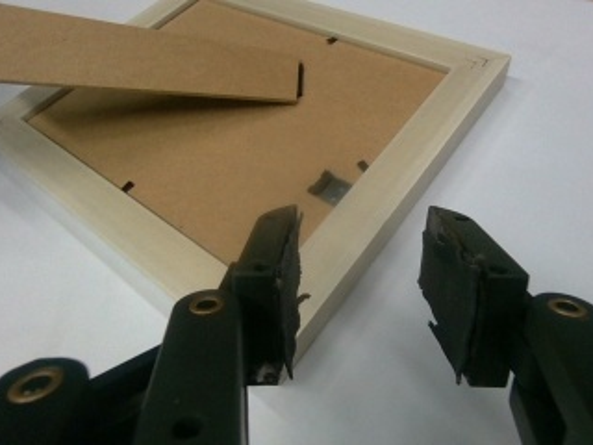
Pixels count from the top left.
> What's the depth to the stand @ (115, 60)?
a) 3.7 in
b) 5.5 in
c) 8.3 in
c
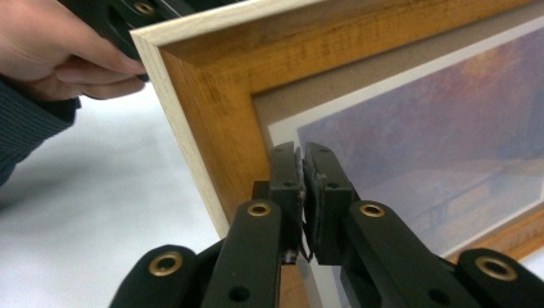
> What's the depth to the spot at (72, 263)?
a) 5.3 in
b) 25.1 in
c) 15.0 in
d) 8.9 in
d
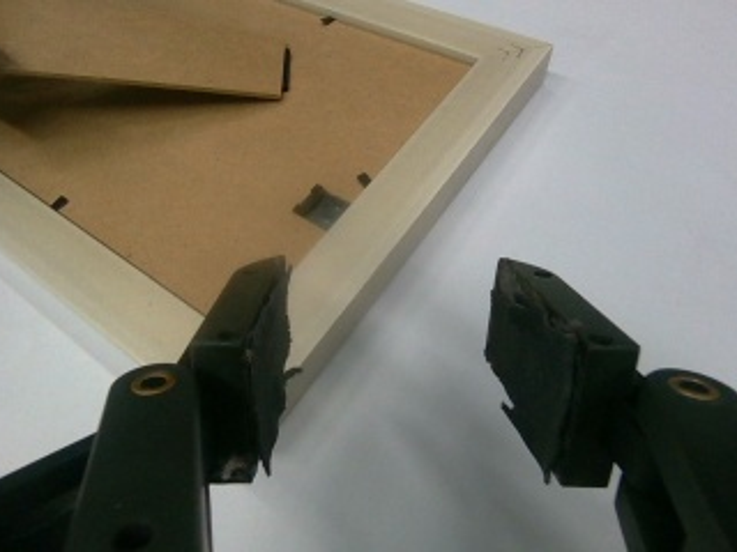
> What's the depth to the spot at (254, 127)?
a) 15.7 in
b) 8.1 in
b
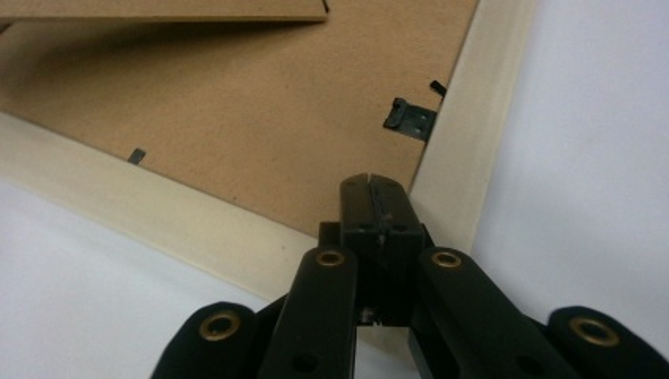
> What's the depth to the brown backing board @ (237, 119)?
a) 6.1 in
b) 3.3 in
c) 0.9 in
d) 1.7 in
a
